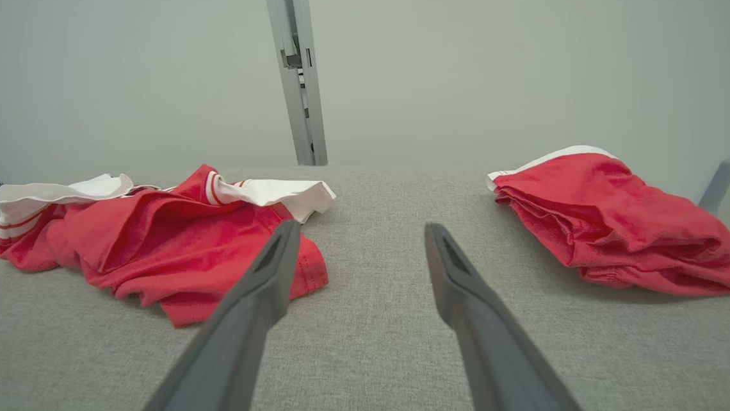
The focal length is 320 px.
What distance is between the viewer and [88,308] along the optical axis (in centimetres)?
24.2

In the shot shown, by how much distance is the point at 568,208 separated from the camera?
23.8cm

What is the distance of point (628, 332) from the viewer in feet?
0.698

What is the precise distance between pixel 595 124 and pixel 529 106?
0.506ft

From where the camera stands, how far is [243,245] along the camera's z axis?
10.91 inches

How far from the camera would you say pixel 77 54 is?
0.675m

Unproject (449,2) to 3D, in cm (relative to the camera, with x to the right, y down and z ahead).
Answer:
(16.1, -38.9, 60.4)

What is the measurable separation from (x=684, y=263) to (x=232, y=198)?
35.3 cm

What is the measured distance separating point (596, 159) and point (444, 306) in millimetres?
317

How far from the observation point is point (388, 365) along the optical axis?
0.198 metres

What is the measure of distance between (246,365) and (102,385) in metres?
0.212

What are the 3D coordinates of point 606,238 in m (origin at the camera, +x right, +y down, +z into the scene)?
(0.158, 0.022, 0.211)

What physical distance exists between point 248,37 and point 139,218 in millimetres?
542

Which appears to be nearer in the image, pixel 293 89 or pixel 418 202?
pixel 418 202

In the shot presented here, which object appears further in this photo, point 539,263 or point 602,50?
point 602,50

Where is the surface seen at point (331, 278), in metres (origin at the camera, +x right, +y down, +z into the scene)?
(-0.028, 0.059, 0.258)

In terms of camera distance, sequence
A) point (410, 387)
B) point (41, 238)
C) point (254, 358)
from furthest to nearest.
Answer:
point (41, 238) → point (410, 387) → point (254, 358)

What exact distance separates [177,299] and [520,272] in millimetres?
261

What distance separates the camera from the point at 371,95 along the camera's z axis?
69.9 cm

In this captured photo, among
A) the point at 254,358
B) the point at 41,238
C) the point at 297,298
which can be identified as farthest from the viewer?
the point at 41,238

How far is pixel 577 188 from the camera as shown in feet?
0.926

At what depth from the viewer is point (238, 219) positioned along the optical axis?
0.299 m

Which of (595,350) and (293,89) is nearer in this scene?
(595,350)
